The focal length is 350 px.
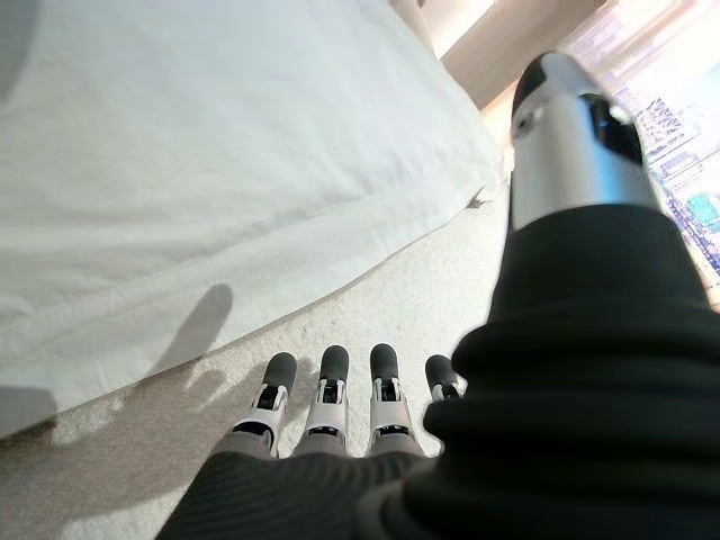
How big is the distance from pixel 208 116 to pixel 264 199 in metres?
0.050

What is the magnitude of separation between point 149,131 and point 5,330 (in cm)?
10.2

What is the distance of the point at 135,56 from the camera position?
6.54 inches

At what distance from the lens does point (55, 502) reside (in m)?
0.143

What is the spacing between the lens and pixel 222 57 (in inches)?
7.39

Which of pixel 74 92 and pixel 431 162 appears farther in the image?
pixel 431 162

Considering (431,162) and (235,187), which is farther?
(431,162)

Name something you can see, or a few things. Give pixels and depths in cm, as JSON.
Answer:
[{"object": "sheet", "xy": [170, 170], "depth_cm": 16.4}]

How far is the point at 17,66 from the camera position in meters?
0.145

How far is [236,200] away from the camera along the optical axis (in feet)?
0.585

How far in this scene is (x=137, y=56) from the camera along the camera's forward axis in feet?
0.546

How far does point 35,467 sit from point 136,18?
21.0 cm

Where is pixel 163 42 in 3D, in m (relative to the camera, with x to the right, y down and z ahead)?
(-0.099, -0.118, 0.172)

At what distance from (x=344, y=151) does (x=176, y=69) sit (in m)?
0.102

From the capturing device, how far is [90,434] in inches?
5.84

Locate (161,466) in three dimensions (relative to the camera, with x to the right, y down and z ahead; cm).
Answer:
(-9.0, 8.5, 15.5)

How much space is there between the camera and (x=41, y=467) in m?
0.143
